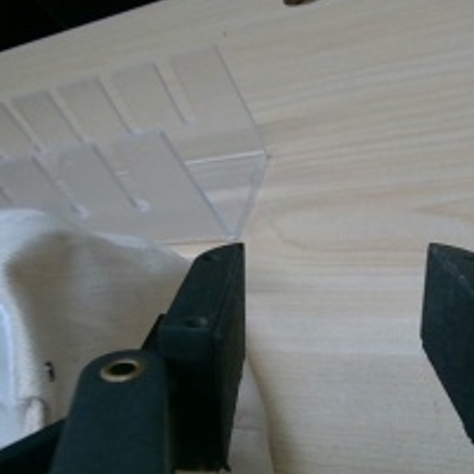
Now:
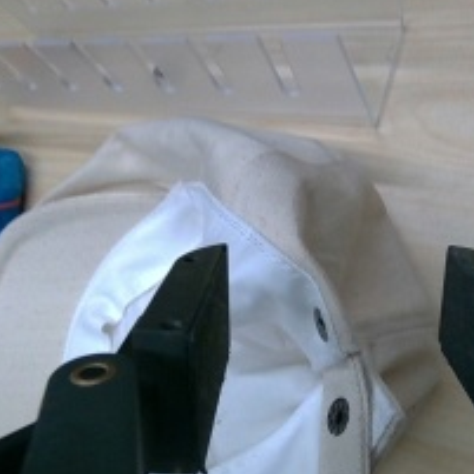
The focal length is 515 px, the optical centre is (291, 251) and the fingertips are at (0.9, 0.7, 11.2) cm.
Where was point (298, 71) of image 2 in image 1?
[136, 177]
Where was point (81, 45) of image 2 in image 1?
out of view
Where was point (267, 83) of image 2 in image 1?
[117, 198]
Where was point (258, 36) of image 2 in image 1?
[94, 145]
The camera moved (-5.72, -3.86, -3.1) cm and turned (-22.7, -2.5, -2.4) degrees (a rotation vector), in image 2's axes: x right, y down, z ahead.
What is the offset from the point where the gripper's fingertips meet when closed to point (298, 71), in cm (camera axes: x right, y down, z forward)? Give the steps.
Same point in image 1: (136, 177)
Lens distortion: small
Without the rotation = (136, 177) rotated by (22.7, 2.5, 2.4) degrees = (147, -62)
Parallax in x = 147 − 298 = -151 px
Pixels from centre = 147 − 291 = -144 px
Depth = (focal length × move right − pixels from centre × move ahead) / parallax = (515 × (-5.72) − (-144) × (-3.1)) / (-151) = (-2945.8 − 446.4) / (-151) = -3392.2 / (-151) = 22.5 cm
Right of the camera = (x − centre x) × depth / focal length = (298 − 291) × 22.5 / 515 = 0.3 cm
Down from the camera = (y − centre y) × depth / focal length = (71 − 251) × 22.5 / 515 = -7.9 cm
Offset = (right, down, depth) − fingertips = (0.3, -7.9, 22.5) − (0.9, 0.7, 11.2) = (-0.6, -8.6, 11.3) cm
Would the fingertips close on that exact spot? no
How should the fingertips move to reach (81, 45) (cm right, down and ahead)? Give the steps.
Same point in image 1: out of view, so can't triangulate
Estimated depth ≈ 26.1 cm
Right of the camera = (x − centre x) × depth / focal length = (81 − 291) × 26.1 / 515 = -10.6 cm
Down from the camera = (y − centre y) × depth / focal length = (45 − 251) × 26.1 / 515 = -10.4 cm
Offset = (right, down, depth) − fingertips = (-10.6, -10.4, 26.1) − (0.9, 0.7, 11.2) = (-11.5, -11.1, 14.9) cm
Would the fingertips close on that exact spot? no
